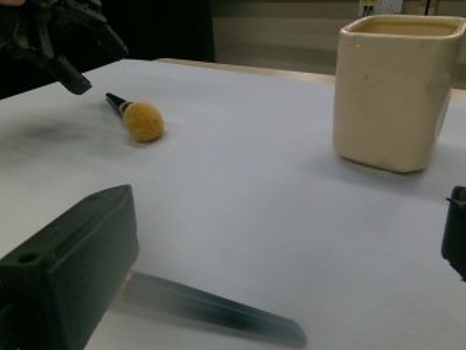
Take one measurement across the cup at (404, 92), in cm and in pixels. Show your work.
True span ≈ 8.1 cm
Edges: (335, 86), (449, 96)
Apparent span = sqrt((449 - 335)^2 + (96 - 86)^2) = 114 px
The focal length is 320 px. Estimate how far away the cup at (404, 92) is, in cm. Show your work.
Distance from the camera = focal length * true span / apparent span = 320 * 8.1 / 114 = 22.7 cm
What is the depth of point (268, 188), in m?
0.260
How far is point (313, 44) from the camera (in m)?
1.523
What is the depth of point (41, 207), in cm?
26.2
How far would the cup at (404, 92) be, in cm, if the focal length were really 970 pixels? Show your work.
Distance from the camera = focal length * true span / apparent span = 970 * 8.1 / 114 = 68.9 cm
